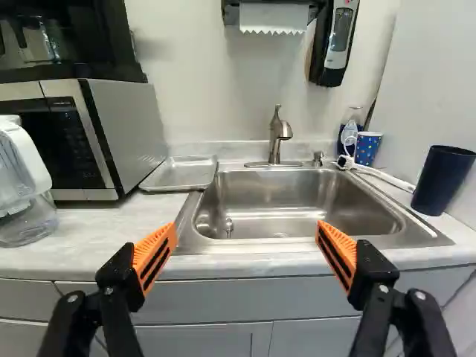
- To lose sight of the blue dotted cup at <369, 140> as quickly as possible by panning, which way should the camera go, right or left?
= left
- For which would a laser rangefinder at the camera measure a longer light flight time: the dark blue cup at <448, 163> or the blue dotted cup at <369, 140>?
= the blue dotted cup
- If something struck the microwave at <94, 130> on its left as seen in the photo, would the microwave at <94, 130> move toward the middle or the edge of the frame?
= the middle
